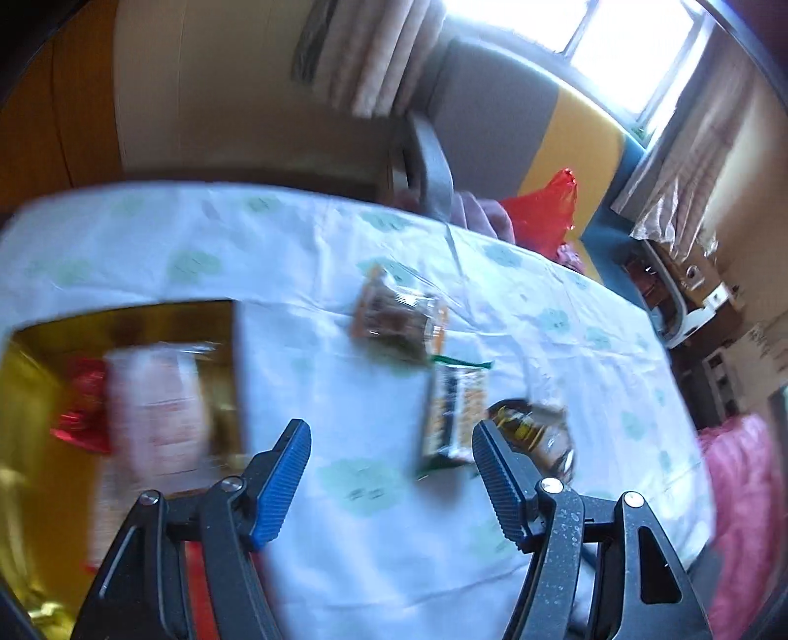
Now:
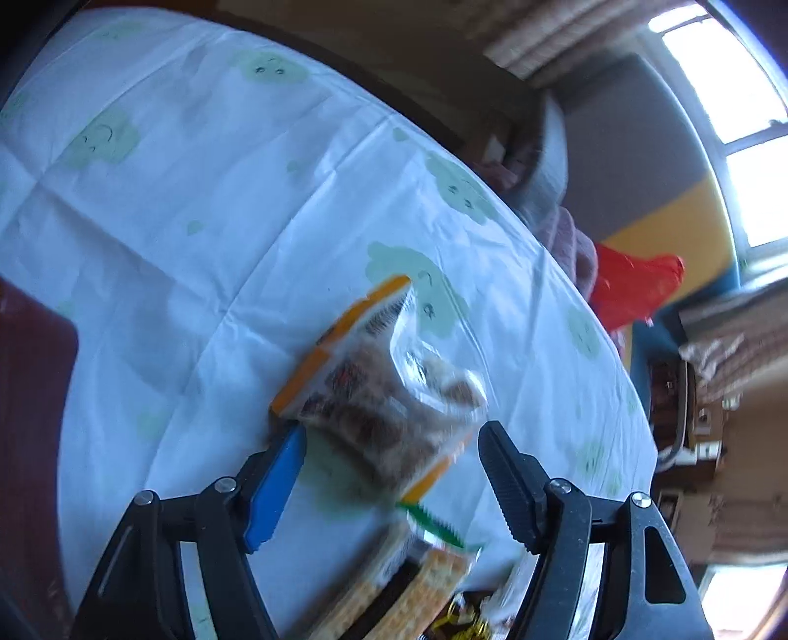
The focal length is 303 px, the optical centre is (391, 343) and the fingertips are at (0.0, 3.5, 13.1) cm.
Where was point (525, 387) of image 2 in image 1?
[472, 294]
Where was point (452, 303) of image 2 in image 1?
[407, 271]
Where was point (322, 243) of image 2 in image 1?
[337, 271]
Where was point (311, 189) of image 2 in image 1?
[319, 252]
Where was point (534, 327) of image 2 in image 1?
[460, 264]
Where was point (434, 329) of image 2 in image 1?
[405, 284]
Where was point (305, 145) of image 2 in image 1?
[304, 235]
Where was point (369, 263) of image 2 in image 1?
[360, 269]
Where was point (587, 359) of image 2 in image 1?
[513, 267]
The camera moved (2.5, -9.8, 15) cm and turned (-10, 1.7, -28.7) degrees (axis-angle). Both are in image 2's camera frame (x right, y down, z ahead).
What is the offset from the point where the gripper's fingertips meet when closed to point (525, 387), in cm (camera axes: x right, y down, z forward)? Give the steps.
Same point in image 1: (472, 294)
Lens distortion: small
With the camera's turn undone = (472, 294) rotated by (10, -1.7, 28.7) degrees = (492, 285)
Disparity in y = 285 - 387 = -102 px
Pixels from centre = 285 - 343 = -58 px
Depth = (focal length × move down - pixels from centre × move ahead) / disparity = (303 × (-9.8) - (-58) × 15) / (-102) = (-2969.4 - (-870)) / (-102) = -2099.4 / (-102) = 20.6 cm
Right of the camera ≈ 9.9 cm
Down from the camera ≈ 3.3 cm
From the fingertips = (right, down, depth) - fingertips = (9.9, 3.3, 20.6) - (0.0, 3.5, 13.1) = (9.9, -0.2, 7.5) cm
Between the fingers? no
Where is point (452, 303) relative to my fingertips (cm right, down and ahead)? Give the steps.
Same point in image 1: (407, 271)
Lens distortion: small
With the camera's turn undone = (407, 271) rotated by (10, -1.7, 28.7) degrees = (447, 230)
Disparity in y = 230 - 303 = -73 px
Pixels from centre = 230 - 343 = -113 px
Depth = (focal length × move down - pixels from centre × move ahead) / disparity = (303 × (-9.8) - (-113) × 15) / (-73) = (-2969.4 - (-1695)) / (-73) = -1274.4 / (-73) = 17.5 cm
Right of the camera = (x - centre x) × depth / focal length = (452 - 391) × 17.5 / 303 = 3.5 cm
Down from the camera = (y - centre y) × depth / focal length = (303 - 343) × 17.5 / 303 = -2.3 cm
From the fingertips = (right, down, depth) - fingertips = (3.5, -2.3, 17.5) - (0.0, 3.5, 13.1) = (3.5, -5.8, 4.4) cm
Between the fingers? no
